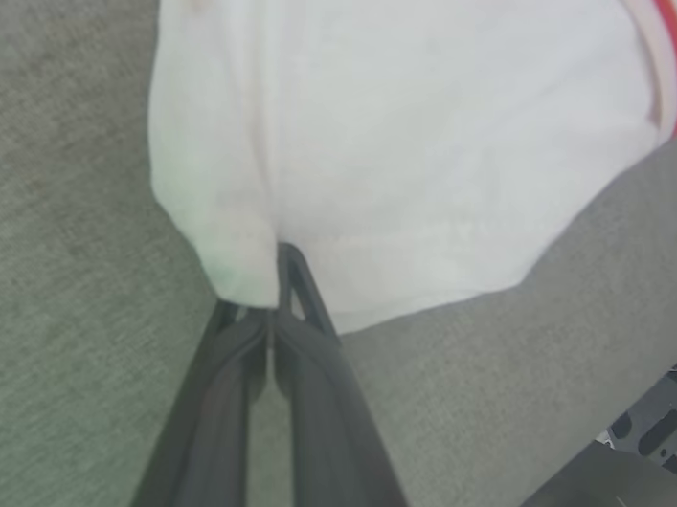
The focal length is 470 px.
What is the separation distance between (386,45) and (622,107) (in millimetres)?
68

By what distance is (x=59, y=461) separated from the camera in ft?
0.305

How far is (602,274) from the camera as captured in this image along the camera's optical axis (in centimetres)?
14.0

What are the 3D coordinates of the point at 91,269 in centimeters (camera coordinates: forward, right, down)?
(8.8, -4.9, 0.3)

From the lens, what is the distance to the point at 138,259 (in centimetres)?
9.1

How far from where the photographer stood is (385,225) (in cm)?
11.3

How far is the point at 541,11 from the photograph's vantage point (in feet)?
0.367

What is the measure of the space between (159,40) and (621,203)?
0.423 feet

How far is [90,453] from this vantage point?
3.74 inches

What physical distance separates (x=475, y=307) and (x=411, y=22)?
0.236ft

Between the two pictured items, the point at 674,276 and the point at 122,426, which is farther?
the point at 674,276

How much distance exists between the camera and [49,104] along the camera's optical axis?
0.263ft

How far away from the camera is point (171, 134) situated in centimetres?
8.9

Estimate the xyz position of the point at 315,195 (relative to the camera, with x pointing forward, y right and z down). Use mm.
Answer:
(104, -5, -13)

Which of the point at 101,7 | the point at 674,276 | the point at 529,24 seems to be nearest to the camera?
the point at 101,7

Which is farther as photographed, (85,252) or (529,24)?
(529,24)

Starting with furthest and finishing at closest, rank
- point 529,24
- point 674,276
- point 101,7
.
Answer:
point 674,276
point 529,24
point 101,7

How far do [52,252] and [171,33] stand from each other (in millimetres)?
49

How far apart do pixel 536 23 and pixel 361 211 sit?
0.062 metres

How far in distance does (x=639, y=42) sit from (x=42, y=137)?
14.3 cm

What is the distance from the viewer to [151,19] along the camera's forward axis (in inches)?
3.33

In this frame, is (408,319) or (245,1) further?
(408,319)

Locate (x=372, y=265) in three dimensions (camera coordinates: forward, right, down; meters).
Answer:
(0.115, 0.008, 0.003)
